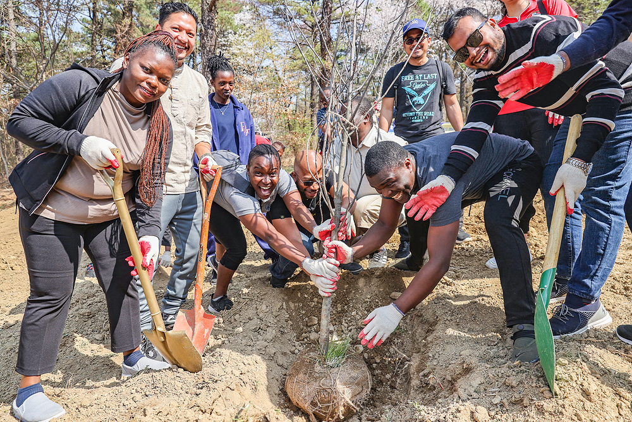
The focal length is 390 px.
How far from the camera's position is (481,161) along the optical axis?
7.79ft

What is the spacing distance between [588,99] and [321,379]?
2.04m

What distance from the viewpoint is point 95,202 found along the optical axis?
200 cm

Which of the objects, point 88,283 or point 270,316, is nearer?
point 270,316

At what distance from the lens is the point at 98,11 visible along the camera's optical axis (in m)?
10.3

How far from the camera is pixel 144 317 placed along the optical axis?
8.42 ft

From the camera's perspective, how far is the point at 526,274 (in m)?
2.11

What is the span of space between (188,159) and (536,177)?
7.35 feet

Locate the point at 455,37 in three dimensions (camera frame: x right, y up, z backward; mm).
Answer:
(683, 848, -1916)

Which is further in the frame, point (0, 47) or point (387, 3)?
point (387, 3)

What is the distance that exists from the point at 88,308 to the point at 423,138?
11.0 feet

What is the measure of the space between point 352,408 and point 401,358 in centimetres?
52

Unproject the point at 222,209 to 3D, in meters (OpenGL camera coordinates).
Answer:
(-0.71, 0.01, -2.99)

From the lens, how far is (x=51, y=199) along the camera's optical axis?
1.91 metres

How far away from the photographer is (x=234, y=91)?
466 inches

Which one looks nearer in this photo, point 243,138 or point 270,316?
point 270,316

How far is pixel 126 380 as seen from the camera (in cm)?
232

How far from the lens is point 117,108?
1.96m

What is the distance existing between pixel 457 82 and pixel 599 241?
18.6 meters

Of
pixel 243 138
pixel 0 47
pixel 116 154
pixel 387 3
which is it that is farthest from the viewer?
pixel 387 3

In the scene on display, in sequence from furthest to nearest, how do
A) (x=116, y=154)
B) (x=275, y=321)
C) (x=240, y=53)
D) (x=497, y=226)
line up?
(x=240, y=53), (x=275, y=321), (x=497, y=226), (x=116, y=154)

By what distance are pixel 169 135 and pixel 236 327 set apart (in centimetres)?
153

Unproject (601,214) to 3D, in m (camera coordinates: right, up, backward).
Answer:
(1.49, -0.02, -2.04)
